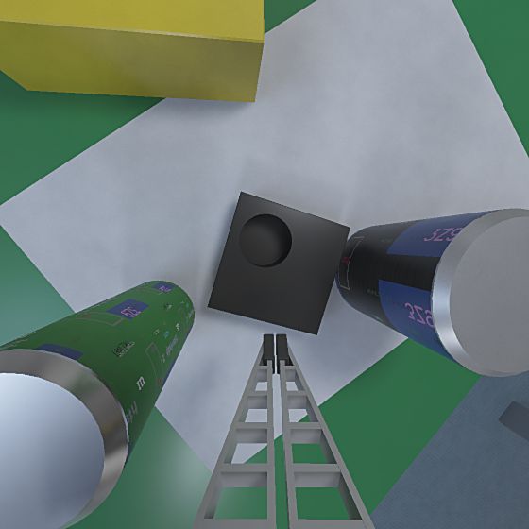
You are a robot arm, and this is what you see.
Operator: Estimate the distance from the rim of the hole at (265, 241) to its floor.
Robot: about 2.0 cm
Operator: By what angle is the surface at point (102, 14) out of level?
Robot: about 0 degrees
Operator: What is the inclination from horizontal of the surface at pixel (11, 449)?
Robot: about 0 degrees
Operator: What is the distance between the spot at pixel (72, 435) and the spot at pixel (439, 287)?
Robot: about 13.1 cm
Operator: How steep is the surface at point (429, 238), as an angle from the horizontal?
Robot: about 90 degrees
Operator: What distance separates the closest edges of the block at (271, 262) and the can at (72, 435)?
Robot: about 1.3 cm
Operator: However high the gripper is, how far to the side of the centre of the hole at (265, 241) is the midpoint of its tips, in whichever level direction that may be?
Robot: about 5.0 cm
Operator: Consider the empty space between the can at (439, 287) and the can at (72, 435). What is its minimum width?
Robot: about 11.4 cm
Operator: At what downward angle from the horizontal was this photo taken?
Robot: about 81 degrees
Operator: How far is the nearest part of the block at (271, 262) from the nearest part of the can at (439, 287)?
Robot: about 0.5 cm
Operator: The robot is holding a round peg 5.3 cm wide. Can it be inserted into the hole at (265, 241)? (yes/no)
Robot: no
